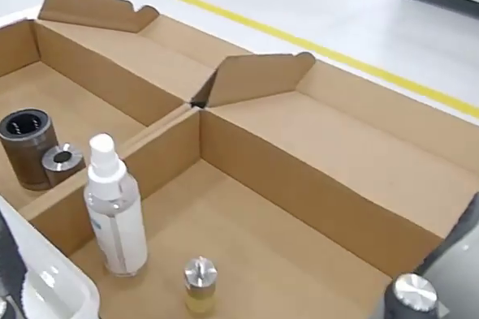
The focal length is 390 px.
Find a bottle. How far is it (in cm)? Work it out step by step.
Location: (113, 194)
Opposite edges: (87, 209), (139, 200)
Apparent span = √((139 - 87)² + (209 - 200)²) = 53 px
True span ≈ 3.7 cm
Distance from the camera = focal length · true span / apparent span = 390 · 3.7 / 53 = 27.2 cm
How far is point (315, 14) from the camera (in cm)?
231.7
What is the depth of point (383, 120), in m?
0.498
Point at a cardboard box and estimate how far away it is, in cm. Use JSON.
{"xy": [312, 179], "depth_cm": 35.7}
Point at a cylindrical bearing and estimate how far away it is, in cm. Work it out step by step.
Location: (26, 131)
Opposite edges: (8, 159), (57, 140)
Apparent span = √((57 - 8)² + (159 - 140)²) = 53 px
True span ≈ 4.9 cm
Distance from the camera = focal length · true span / apparent span = 390 · 4.9 / 53 = 36.1 cm
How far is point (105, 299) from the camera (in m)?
0.323
